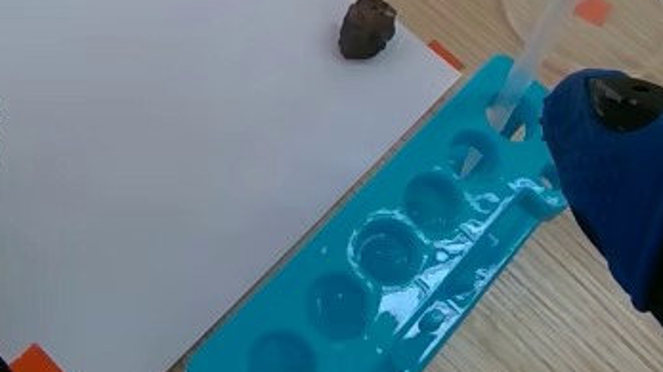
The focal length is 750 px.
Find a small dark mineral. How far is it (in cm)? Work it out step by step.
Position in the image: (365, 31)
Edge pixels: (342, 23), (392, 36)
Span in pixels = √((392 − 342)² + (36 − 23)²) = 52 px
Physical span ≈ 2.3 cm
Depth = focal length × physical span ÷ span in pixels = 750 × 2.3 ÷ 52 = 33.2 cm
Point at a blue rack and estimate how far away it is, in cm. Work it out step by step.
Position in the image: (316, 357)
Edge pixels: (310, 241), (438, 347)
Span in pixels = √((438 − 310)² + (347 − 241)²) = 166 px
Physical span ≈ 4.8 cm
Depth = focal length × physical span ÷ span in pixels = 750 × 4.8 ÷ 166 = 21.7 cm
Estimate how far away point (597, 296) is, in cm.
30.0
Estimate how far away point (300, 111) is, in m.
0.32
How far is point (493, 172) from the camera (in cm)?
24.0
